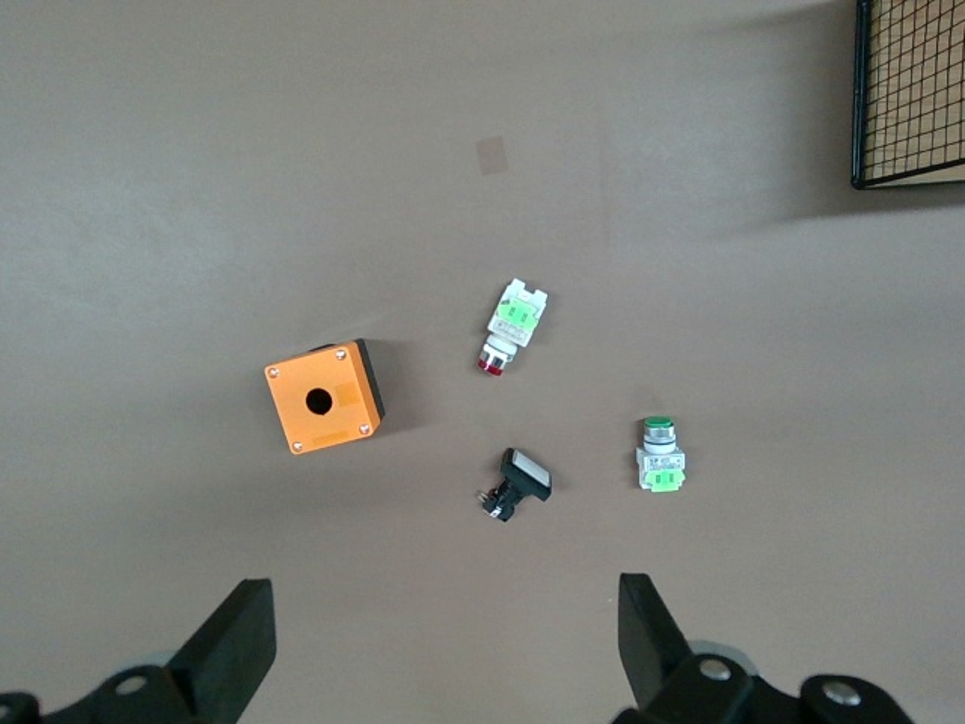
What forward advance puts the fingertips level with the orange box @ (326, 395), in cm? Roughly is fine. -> 32cm.
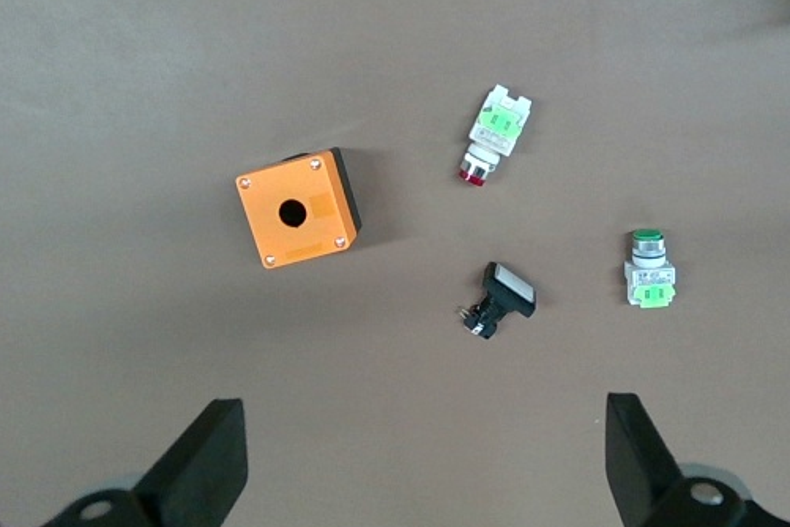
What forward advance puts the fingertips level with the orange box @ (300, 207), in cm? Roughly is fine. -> 32cm.
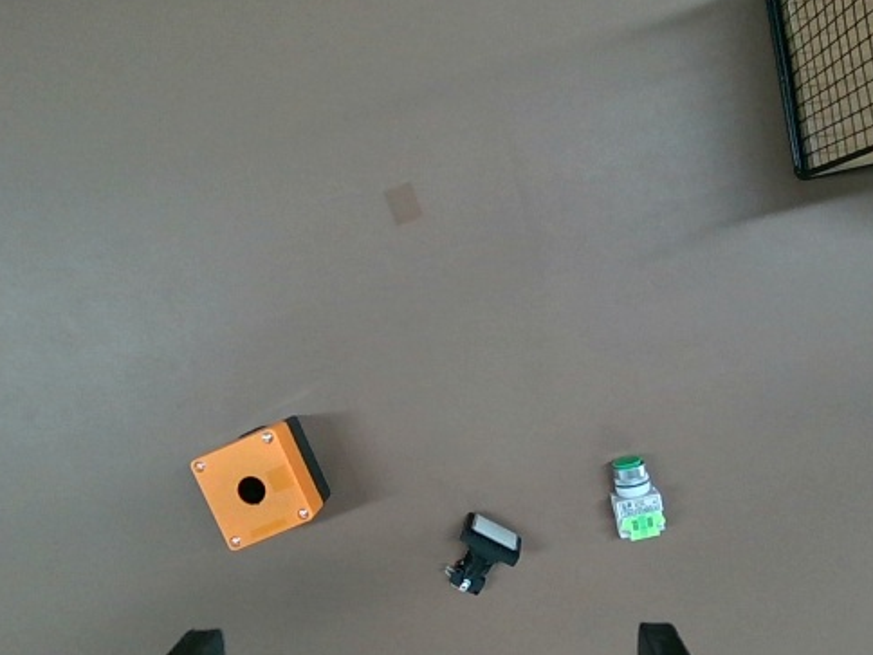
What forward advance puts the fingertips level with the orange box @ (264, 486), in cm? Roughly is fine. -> 37cm.
